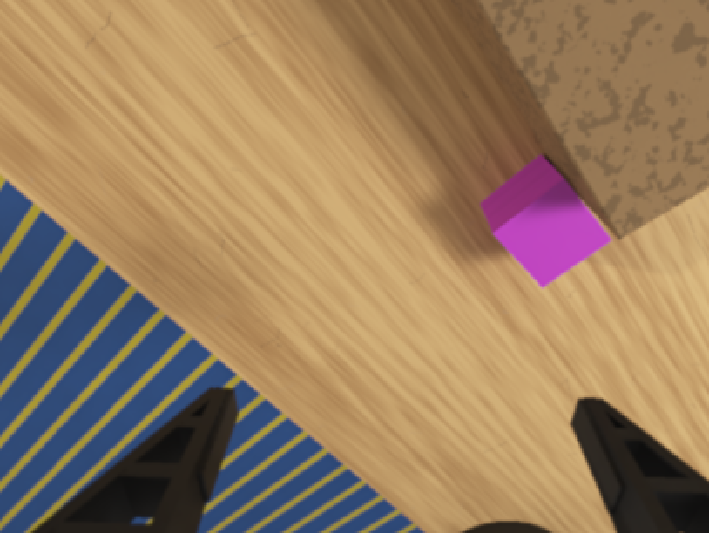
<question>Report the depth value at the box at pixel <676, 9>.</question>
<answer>133 millimeters</answer>
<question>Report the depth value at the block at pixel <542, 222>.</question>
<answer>197 millimeters</answer>
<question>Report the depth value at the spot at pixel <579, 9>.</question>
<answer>135 millimeters</answer>
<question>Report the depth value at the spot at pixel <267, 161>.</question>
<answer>228 millimeters</answer>
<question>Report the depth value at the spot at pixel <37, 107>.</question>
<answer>224 millimeters</answer>
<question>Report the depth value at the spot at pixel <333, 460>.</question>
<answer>319 millimeters</answer>
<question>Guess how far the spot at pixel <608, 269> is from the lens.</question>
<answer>242 millimeters</answer>
